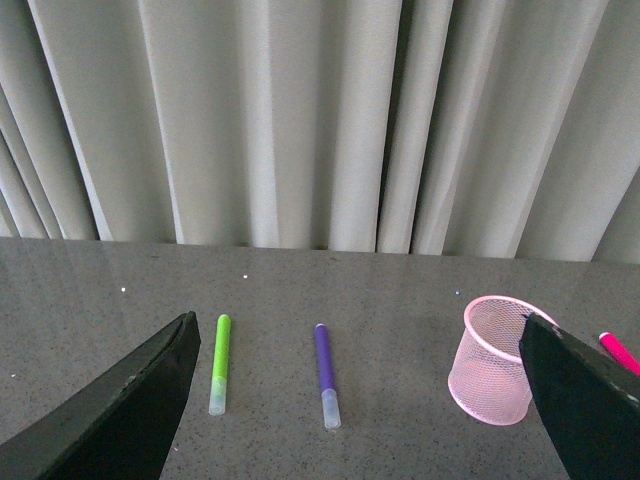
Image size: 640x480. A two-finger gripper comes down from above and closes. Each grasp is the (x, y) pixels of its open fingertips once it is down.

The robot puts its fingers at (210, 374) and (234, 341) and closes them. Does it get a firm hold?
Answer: No

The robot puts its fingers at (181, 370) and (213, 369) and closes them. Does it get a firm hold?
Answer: No

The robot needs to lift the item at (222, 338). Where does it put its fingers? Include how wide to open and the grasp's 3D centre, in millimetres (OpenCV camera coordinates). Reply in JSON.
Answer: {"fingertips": [[205, 360], [238, 358]], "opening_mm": 36, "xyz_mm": [-110, 128, 449]}

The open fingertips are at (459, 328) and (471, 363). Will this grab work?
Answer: No

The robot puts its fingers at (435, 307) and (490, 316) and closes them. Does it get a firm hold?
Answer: No

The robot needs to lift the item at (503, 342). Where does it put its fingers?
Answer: [[449, 326], [532, 332]]

